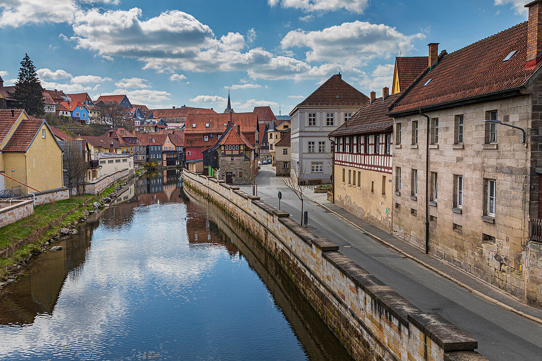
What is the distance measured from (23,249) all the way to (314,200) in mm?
21634

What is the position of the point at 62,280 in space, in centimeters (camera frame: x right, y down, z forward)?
(-952, 456, 1892)

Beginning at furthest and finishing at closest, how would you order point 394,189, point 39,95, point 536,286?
point 39,95 > point 394,189 > point 536,286

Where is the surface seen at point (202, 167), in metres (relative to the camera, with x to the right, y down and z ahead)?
(-11.10, -2.15, 67.00)

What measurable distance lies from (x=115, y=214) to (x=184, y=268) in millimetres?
19038

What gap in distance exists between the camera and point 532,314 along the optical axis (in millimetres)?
11250

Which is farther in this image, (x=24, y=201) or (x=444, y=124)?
(x=24, y=201)

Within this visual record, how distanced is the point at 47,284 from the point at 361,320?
47.1ft

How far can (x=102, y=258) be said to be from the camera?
2259 centimetres

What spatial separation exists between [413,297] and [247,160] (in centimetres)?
4152

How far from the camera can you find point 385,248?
64.3ft

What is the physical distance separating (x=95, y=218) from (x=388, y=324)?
30.4 metres

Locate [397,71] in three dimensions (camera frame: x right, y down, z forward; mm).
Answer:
(8169, -7038, 26812)

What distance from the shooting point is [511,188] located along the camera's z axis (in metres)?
12.8

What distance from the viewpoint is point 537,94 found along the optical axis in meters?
12.1

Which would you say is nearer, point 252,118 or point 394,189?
point 394,189

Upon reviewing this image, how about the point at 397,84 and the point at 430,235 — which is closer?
the point at 430,235

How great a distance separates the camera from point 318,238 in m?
15.6

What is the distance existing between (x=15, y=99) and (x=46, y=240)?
61642mm

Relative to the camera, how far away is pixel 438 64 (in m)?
22.1

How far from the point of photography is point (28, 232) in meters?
23.0

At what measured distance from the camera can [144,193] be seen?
54.2 metres

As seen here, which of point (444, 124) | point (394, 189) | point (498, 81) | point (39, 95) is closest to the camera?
point (498, 81)
